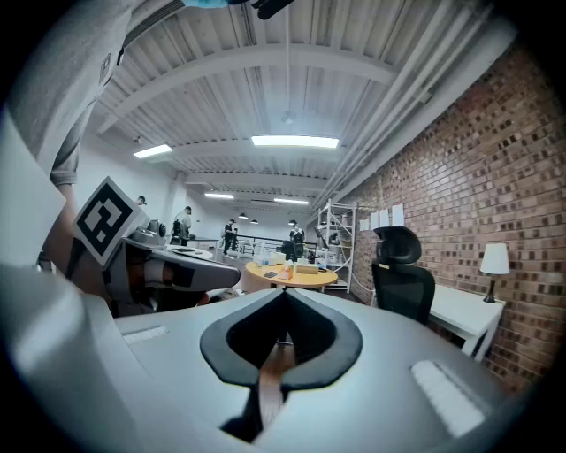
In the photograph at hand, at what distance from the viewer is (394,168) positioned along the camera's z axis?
1498 millimetres

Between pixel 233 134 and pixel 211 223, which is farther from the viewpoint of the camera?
pixel 211 223

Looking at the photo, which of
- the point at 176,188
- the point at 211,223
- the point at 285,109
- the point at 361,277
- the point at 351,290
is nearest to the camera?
the point at 285,109

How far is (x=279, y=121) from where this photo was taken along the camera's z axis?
76.29 inches

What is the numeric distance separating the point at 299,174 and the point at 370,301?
361.7 centimetres

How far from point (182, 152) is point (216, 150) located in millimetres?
1012

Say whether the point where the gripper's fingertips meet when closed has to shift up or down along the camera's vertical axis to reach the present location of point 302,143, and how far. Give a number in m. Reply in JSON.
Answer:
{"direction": "up", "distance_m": 1.177}

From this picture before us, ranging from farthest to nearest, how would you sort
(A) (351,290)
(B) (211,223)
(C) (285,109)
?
(B) (211,223)
(A) (351,290)
(C) (285,109)

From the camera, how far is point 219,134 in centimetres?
228.8

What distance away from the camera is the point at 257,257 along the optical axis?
4.291 ft

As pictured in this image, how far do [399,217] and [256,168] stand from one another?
363.1 centimetres

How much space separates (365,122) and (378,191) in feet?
3.782

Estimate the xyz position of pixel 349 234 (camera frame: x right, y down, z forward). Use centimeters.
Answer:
(141.1, 21.8, 272.0)

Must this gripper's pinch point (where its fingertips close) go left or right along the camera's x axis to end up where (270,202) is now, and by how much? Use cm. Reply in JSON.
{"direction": "left", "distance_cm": 53.5}

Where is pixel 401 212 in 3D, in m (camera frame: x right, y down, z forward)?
(1.496, -0.143, 1.379)

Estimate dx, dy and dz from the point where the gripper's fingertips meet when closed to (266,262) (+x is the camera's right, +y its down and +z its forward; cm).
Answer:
(-16.0, 30.4, 110.3)

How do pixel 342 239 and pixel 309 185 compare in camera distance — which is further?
pixel 309 185

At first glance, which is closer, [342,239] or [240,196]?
[342,239]

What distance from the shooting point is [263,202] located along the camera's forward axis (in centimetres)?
497.1

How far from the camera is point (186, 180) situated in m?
4.204

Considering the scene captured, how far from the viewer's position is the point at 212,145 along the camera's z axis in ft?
8.343

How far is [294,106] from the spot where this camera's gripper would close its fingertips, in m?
2.333

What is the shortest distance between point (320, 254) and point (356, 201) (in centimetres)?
171.0

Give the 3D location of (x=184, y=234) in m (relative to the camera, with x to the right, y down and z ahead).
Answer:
(-2.411, 0.264, 2.772)

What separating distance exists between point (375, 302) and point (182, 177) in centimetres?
646.7

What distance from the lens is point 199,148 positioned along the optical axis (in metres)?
2.558

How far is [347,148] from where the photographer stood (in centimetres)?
239.0
